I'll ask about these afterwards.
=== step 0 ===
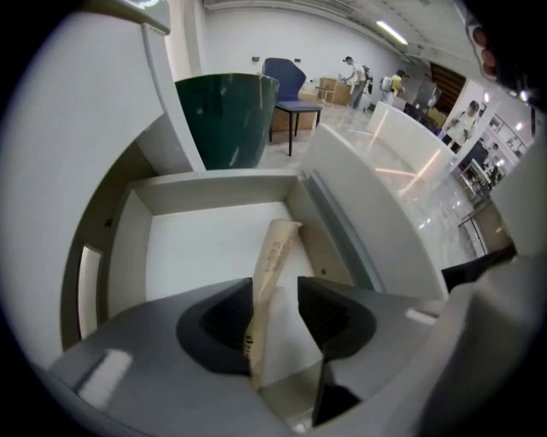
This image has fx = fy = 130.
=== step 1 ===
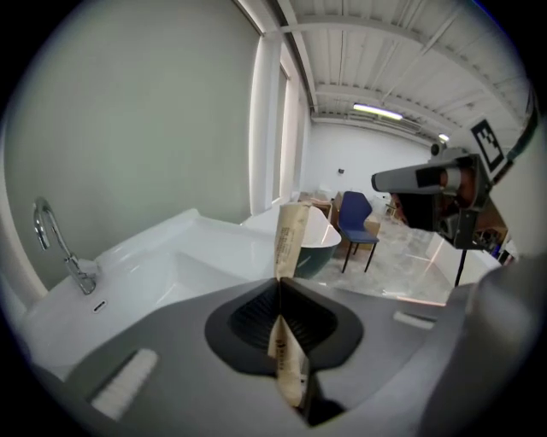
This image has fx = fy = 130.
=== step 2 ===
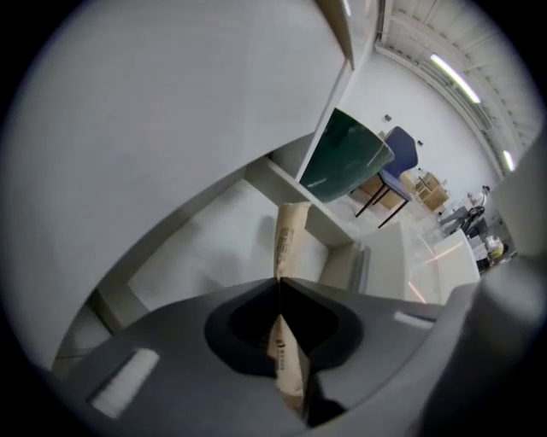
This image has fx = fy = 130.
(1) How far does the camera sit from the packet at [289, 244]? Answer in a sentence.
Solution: The depth is 0.116 m.
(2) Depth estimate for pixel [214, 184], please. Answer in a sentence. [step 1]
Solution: I'd estimate 0.837 m.
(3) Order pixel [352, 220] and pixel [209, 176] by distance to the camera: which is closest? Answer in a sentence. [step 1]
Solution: The nearer one is pixel [209, 176].
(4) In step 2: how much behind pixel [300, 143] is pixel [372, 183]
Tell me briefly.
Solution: Around 1.149 m deeper.
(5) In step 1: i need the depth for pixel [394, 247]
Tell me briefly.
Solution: 1.736 m.
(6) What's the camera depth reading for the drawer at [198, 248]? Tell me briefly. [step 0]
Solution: Close to 0.135 m.
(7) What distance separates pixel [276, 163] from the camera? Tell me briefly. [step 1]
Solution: 1.898 m.
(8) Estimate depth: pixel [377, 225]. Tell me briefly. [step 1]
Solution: Close to 1.516 m.
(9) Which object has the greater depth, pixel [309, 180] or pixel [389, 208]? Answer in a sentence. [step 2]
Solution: I'd go with pixel [389, 208].
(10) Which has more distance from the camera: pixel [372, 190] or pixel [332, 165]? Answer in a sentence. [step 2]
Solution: It's pixel [372, 190].
